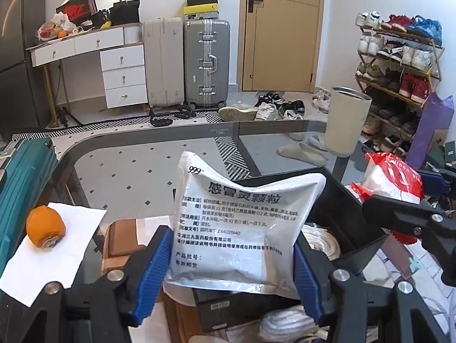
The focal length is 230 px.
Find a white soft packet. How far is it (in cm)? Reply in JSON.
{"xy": [236, 234], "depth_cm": 10.8}
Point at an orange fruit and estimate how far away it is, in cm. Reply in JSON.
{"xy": [46, 227], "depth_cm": 20.5}
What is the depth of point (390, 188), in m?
0.122
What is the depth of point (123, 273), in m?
0.072
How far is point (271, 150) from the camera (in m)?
0.444
